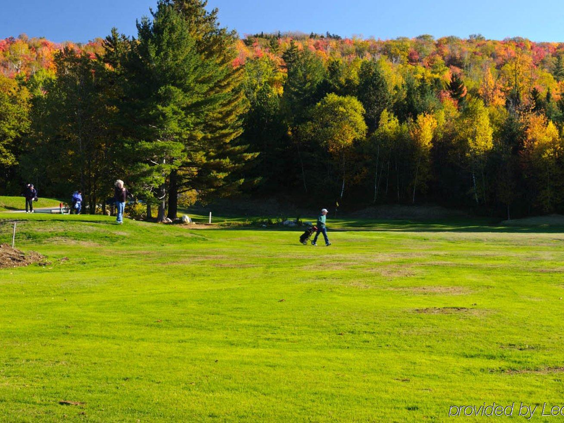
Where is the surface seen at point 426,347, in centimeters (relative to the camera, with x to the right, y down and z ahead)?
(247, 233, 953)

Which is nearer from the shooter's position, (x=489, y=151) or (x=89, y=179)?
(x=89, y=179)

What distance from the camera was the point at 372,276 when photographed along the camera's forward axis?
17802 millimetres

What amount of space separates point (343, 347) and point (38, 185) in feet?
258

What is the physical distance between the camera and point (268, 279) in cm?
1724

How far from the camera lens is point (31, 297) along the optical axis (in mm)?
14209

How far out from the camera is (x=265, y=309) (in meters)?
12.8

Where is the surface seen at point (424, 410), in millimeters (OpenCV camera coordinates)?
(1743, 2429, 6783)

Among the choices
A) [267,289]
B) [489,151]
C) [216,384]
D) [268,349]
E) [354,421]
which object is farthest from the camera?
[489,151]

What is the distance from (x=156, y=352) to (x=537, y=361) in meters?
6.08

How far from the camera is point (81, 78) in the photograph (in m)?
49.2

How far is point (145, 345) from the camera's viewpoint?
9.72 meters

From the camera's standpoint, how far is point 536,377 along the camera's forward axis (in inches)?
312

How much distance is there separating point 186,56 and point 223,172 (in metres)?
11.9

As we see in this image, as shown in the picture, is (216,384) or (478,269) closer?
(216,384)

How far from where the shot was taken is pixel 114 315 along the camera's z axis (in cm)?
1213

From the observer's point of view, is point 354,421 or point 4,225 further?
point 4,225

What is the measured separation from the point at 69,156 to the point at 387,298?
40.3 metres

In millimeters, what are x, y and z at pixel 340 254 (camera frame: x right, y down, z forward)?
(2617, 1905, 24891)

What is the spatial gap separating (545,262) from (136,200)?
37349 millimetres

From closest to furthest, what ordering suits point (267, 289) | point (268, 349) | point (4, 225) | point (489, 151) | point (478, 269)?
1. point (268, 349)
2. point (267, 289)
3. point (478, 269)
4. point (4, 225)
5. point (489, 151)

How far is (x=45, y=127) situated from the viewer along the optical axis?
49552mm

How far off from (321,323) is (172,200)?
146ft
